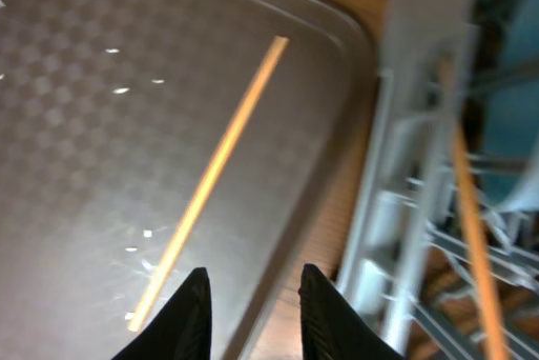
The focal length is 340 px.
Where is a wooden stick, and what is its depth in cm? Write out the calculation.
Pixel: (249, 101)
Edges: (131, 330), (282, 36)
Apparent size = √((282 − 131)² + (330 − 36)²) = 331 px
Physical size ≈ 24.5 cm
Distance = focal length × physical size / apparent size = 340 × 24.5 / 331 = 25.2 cm
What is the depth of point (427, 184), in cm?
15.2
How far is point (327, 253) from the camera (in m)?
0.251
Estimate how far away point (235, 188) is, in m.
0.250
